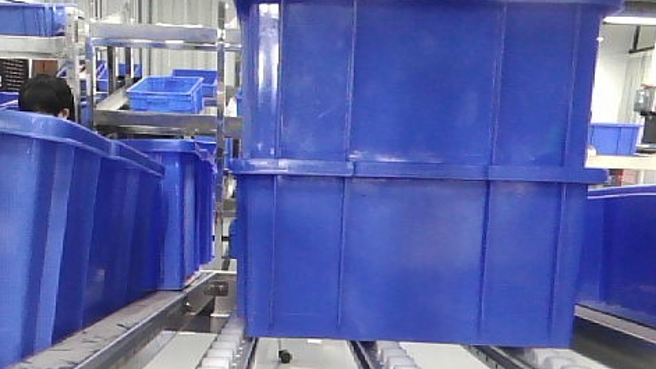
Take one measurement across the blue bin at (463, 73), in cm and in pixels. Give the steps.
Physical size: about 31.4 cm
Opposite edges: (243, 66), (592, 78)
Size in the image = sqrt((592 - 243)^2 + (78 - 66)^2) = 349 px
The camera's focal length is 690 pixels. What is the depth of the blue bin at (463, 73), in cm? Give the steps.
Distance from the camera = focal length * physical size / size in the image = 690 * 31.4 / 349 = 62.1 cm
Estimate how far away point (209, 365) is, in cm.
55.5
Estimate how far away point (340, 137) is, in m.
0.627
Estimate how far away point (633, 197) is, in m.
0.812
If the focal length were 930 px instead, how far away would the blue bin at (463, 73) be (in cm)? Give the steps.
Distance from the camera = focal length * physical size / size in the image = 930 * 31.4 / 349 = 83.7 cm
